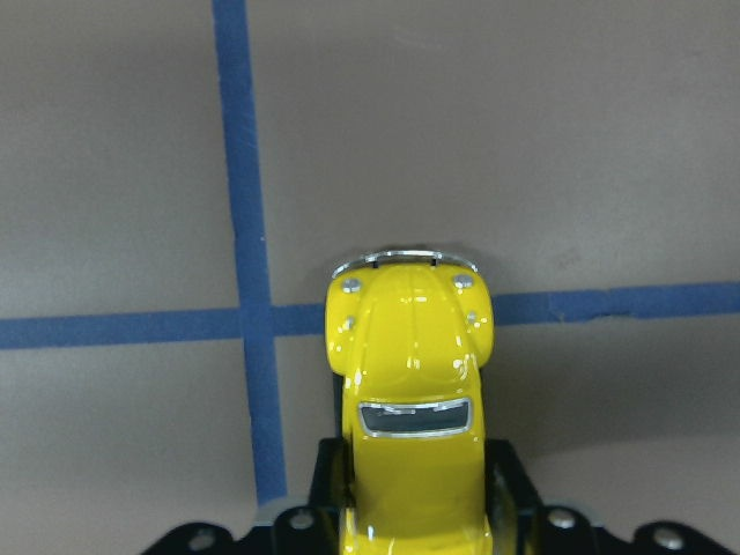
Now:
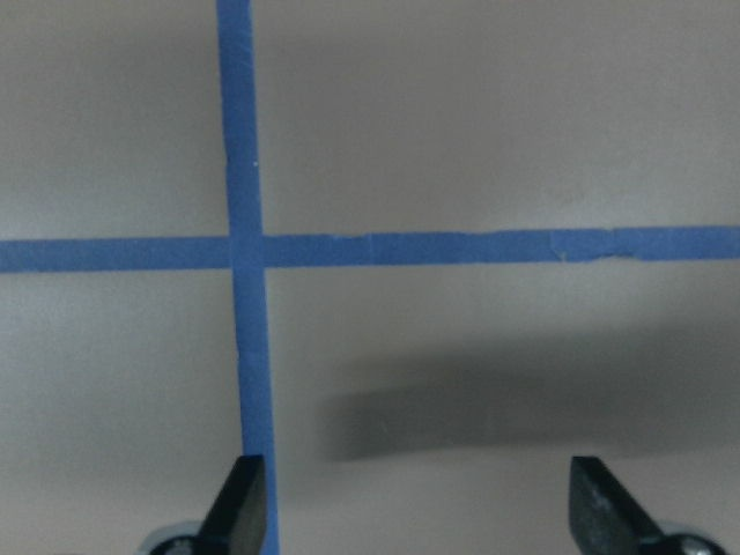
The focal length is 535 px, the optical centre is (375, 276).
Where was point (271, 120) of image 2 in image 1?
[275, 197]
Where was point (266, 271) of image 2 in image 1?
[275, 340]
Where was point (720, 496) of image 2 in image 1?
[721, 540]
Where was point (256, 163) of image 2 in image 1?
[262, 238]
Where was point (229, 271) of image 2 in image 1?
[240, 340]
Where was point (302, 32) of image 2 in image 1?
[303, 113]
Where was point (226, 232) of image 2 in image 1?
[236, 304]
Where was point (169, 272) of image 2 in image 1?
[182, 343]
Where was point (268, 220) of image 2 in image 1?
[276, 291]
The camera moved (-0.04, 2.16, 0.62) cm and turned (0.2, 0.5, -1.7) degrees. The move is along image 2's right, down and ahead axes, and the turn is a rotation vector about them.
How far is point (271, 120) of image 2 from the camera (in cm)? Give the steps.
Match in image 1: (275, 197)
Lens distortion: small
With the camera's turn undone = (275, 197) rotated by (-0.2, -0.5, 1.7) degrees = (273, 196)
Disparity in y = 196 - 120 = 76 px
Pixels from centre = 196 - 276 = -80 px
Depth = (focal length × move down - pixels from centre × move ahead) / disparity = (535 × 2.16 - (-80) × 0.62) / 76 = (1155.6 - (-49.6)) / 76 = 1205.2 / 76 = 15.9 cm
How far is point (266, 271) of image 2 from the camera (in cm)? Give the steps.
Match in image 1: (275, 340)
Lens distortion: small
With the camera's turn undone = (275, 340) rotated by (-0.2, -0.5, 1.7) degrees = (268, 339)
Disparity in y = 339 - 271 = 68 px
Pixels from centre = 339 - 276 = 63 px
Depth = (focal length × move down - pixels from centre × move ahead) / disparity = (535 × 2.16 - 63 × 0.62) / 68 = (1155.6 - 39.06) / 68 = 1116.54 / 68 = 16.4 cm
